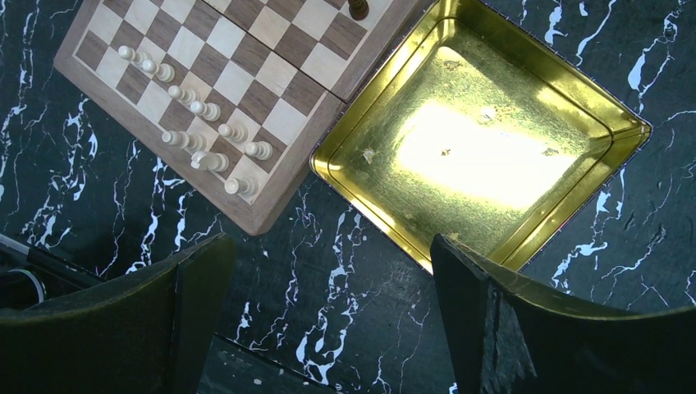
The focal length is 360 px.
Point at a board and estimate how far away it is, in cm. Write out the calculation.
Pixel: (269, 98)
Edges: (151, 149), (240, 28)
Apparent size = sqrt((240 - 151)^2 + (149 - 28)^2) = 150 px
Physical size ≈ 14.2 cm
Depth = focal length * physical size / apparent size = 360 * 14.2 / 150 = 34.1 cm
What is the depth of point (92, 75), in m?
0.354
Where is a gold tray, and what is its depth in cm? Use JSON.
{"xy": [479, 139], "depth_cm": 29.0}
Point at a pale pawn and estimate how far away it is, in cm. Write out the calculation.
Pixel: (206, 110)
Edges: (189, 108), (220, 114)
Apparent size = sqrt((220 - 189)^2 + (114 - 108)^2) = 32 px
Physical size ≈ 2.7 cm
Depth = focal length * physical size / apparent size = 360 * 2.7 / 32 = 30.4 cm
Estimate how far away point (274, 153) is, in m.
0.310
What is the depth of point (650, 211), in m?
0.269
